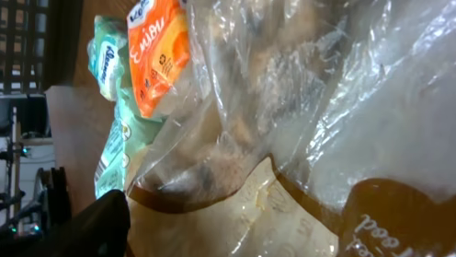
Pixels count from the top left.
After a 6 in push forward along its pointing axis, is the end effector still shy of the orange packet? No.
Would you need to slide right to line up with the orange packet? No.
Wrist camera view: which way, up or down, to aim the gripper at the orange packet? Up.
